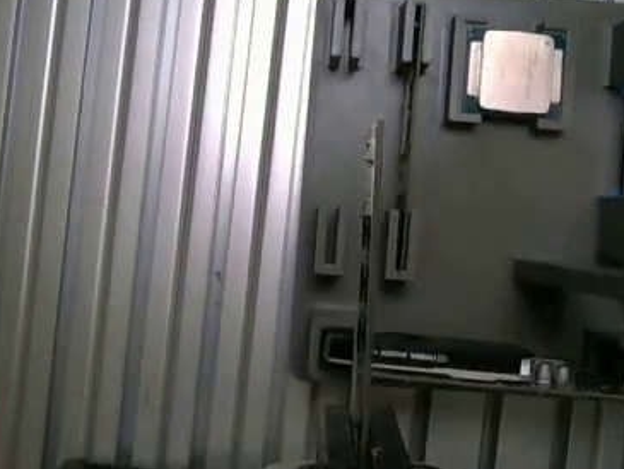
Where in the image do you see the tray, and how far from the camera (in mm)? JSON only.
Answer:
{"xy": [472, 242], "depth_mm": 362}

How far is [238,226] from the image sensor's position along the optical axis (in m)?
0.368

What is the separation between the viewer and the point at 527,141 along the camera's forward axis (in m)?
0.364

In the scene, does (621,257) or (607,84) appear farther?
(607,84)

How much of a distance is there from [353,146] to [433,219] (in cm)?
5.8

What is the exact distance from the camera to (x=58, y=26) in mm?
367

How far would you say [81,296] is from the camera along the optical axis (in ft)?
1.193

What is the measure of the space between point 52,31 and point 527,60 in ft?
0.837

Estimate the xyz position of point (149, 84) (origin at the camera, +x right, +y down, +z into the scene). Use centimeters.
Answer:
(-8.9, -8.2, 36.6)

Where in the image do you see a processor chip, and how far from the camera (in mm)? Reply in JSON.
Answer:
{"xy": [517, 71], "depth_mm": 350}

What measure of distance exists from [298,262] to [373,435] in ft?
0.761

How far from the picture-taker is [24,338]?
36.2 cm

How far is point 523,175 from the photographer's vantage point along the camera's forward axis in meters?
0.363

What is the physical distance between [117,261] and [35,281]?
0.046 meters

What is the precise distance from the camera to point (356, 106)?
36.1 centimetres

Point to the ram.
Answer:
[364,273]

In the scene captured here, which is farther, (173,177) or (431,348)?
(173,177)

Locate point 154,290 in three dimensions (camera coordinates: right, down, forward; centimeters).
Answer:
(-8.6, 3.0, 36.6)

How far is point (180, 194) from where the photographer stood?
36.6 cm

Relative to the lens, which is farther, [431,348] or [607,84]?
[607,84]
